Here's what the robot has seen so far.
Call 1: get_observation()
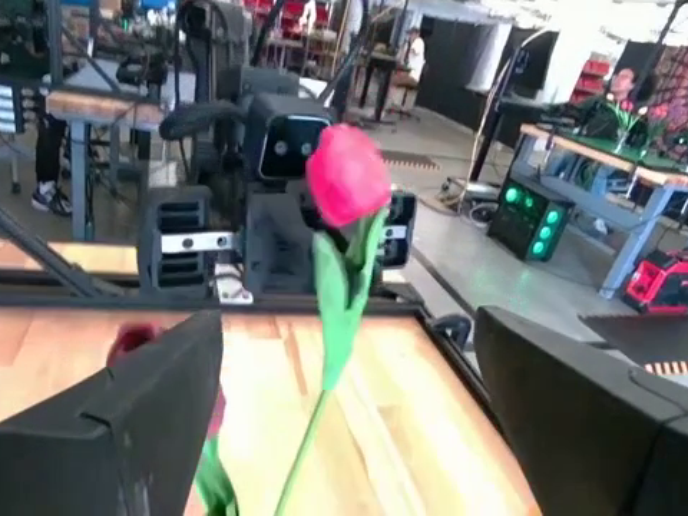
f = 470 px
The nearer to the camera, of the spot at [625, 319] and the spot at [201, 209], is the spot at [201, 209].
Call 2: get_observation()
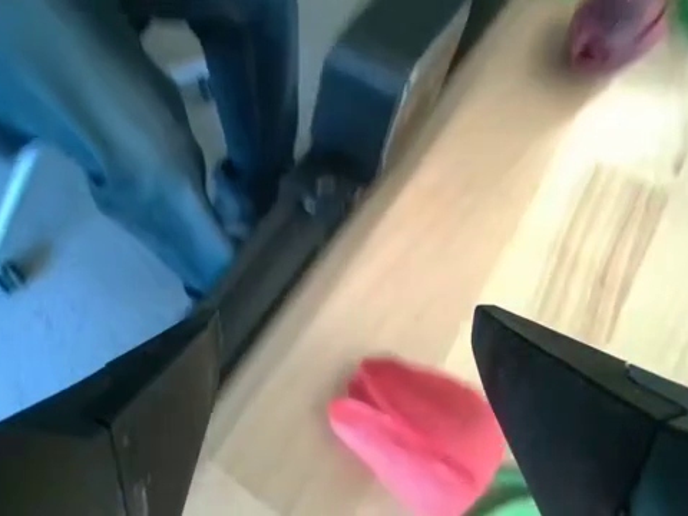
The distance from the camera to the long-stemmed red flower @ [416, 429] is 13.1 cm.
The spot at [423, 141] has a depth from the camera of 18.5 cm.
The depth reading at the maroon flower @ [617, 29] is 18.3 cm.
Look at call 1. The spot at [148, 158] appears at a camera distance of 300.0 cm.
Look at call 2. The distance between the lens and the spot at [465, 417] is 13.5 cm.
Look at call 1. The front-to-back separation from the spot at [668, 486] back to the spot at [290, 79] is 27.2 cm.
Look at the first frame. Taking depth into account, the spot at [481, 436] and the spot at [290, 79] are 47.3 cm apart.
